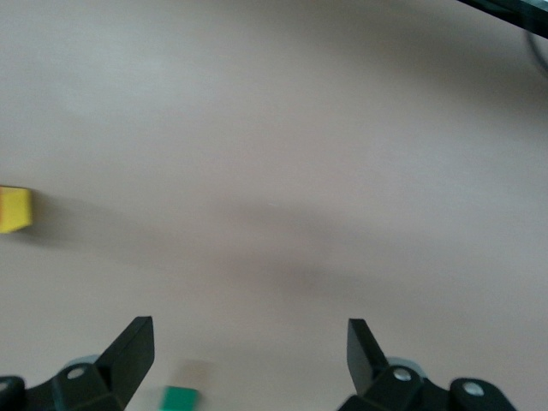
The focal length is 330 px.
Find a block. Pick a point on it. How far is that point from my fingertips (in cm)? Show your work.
Where the fingertips would meet: pixel (254, 327), depth ~ 16.4 cm
Block: pixel (15, 210), depth ~ 42.5 cm
Forward = object depth - fingertip depth = 42.5 - 16.4 = 26.1 cm
Right of the fingertips ~ -32.7 cm
Down from the fingertips ~ -5.5 cm
Straight-line distance = sqrt(forward**2 + right**2 + down**2) = sqrt(26.1**2 + (-32.7)**2 + (-5.5)**2) = 42.2 cm
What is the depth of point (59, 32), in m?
0.417
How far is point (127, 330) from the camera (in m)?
0.132
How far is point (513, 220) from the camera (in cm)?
53.6
